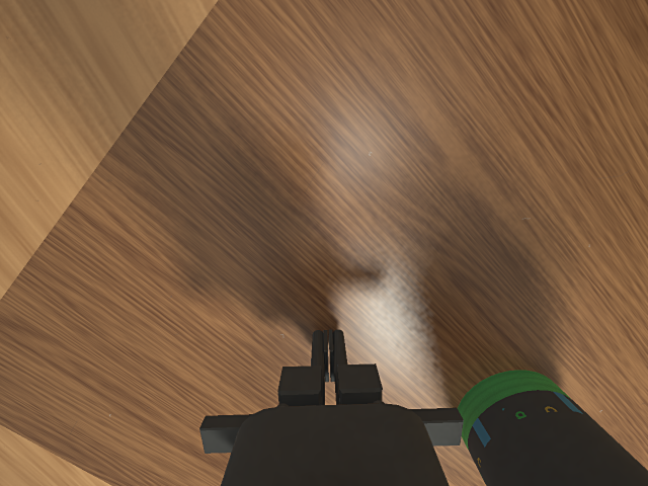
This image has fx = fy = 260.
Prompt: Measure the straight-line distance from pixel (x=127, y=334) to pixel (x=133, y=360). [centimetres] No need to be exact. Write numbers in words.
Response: two centimetres

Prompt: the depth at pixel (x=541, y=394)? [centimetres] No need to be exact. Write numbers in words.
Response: fourteen centimetres

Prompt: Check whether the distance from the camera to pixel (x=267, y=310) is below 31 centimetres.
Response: yes

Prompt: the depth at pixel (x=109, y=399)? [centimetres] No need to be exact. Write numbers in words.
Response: sixteen centimetres

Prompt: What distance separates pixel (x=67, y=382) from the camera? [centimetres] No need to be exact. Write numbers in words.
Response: sixteen centimetres

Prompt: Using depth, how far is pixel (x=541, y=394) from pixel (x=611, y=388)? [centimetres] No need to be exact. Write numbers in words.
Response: seven centimetres

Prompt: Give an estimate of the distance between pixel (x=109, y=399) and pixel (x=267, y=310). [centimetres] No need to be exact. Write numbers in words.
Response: twelve centimetres

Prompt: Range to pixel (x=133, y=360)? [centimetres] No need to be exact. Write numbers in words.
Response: sixteen centimetres

